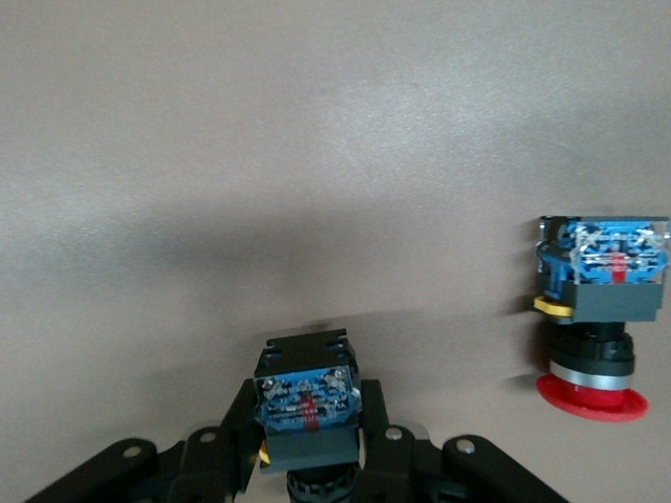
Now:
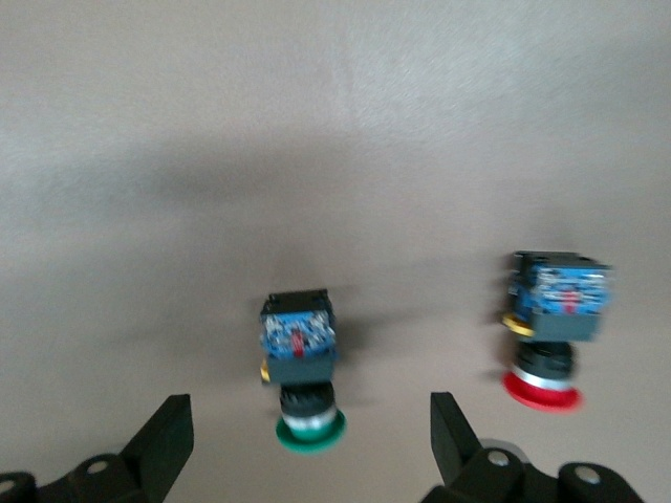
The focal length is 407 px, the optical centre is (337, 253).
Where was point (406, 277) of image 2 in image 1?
[407, 256]
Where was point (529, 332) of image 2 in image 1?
[568, 311]
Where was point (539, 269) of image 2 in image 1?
[573, 228]
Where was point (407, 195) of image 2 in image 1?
[401, 154]
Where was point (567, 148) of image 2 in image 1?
[590, 86]
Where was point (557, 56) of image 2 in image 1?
out of view
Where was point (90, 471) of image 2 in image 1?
on the gripper
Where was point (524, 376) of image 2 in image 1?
[568, 376]
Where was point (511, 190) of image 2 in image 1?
[526, 141]
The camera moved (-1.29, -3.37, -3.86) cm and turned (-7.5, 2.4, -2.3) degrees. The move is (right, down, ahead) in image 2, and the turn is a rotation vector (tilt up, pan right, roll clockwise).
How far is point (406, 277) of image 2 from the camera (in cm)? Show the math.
In image 1: (407, 256)
Lens distortion: small
Corrected for the turn = (407, 256) rotated by (7.5, -2.4, 2.3) degrees = (391, 205)
Shift in y = 205 - 277 = -72 px
Pixels from centre = 205 - 253 = -48 px
Depth = (focal length * move down - pixels from centre * move ahead) / shift = (407 * (-3.37) - (-48) * (-3.86)) / (-72) = (-1371.59 - 185.28) / (-72) = -1556.87 / (-72) = 21.6 cm
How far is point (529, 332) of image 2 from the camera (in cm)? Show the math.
In image 1: (568, 311)
Lens distortion: small
Corrected for the turn = (568, 311) rotated by (7.5, -2.4, 2.3) degrees = (542, 265)
Shift in y = 265 - 332 = -67 px
Pixels from centre = 265 - 253 = 12 px
Depth = (focal length * move down - pixels from centre * move ahead) / shift = (407 * (-3.37) - 12 * (-3.86)) / (-67) = (-1371.59 - (-46.32)) / (-67) = -1325.27 / (-67) = 19.8 cm
